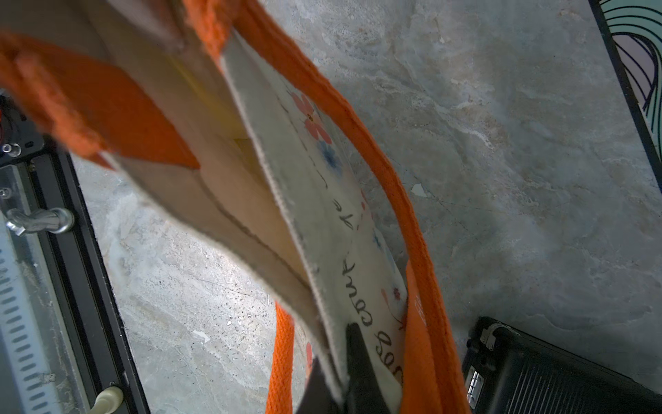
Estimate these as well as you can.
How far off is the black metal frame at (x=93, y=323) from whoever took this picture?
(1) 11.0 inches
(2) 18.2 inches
(1)
